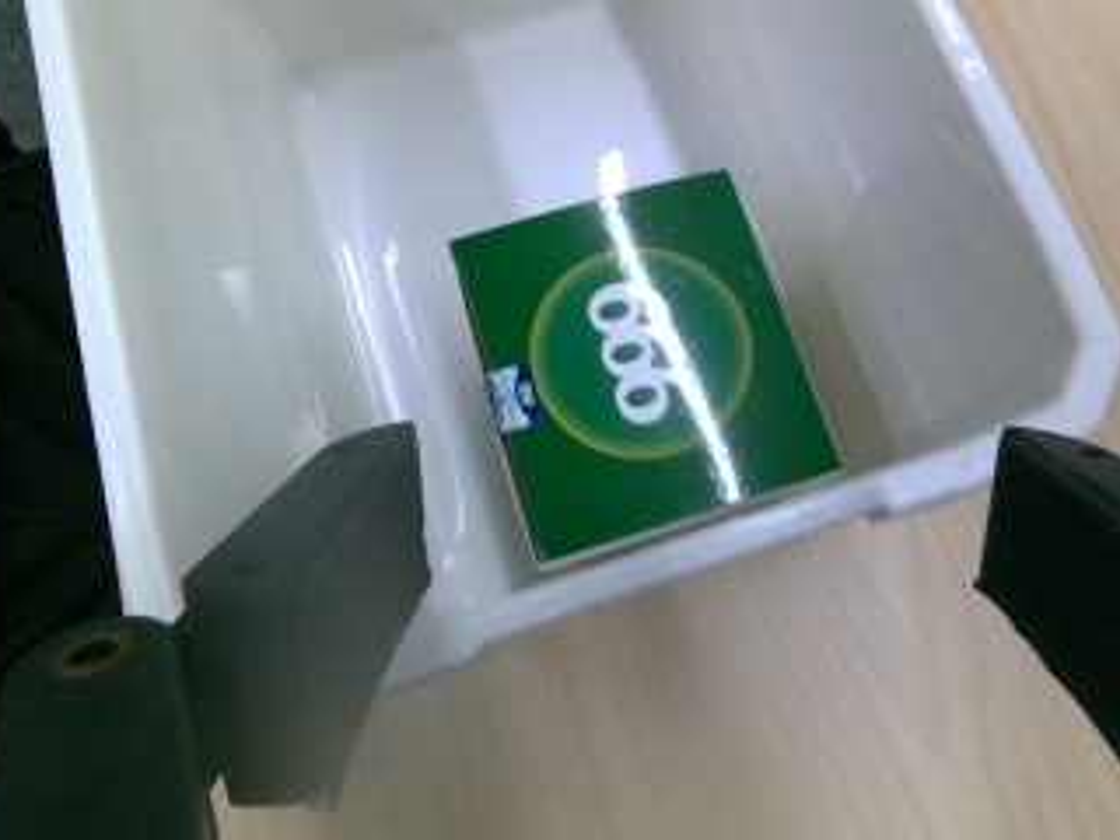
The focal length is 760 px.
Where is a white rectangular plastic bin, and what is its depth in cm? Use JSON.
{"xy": [295, 138], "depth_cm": 28.2}
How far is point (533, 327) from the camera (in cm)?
18.2
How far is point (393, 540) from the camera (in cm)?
9.0
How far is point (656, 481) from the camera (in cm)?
17.3
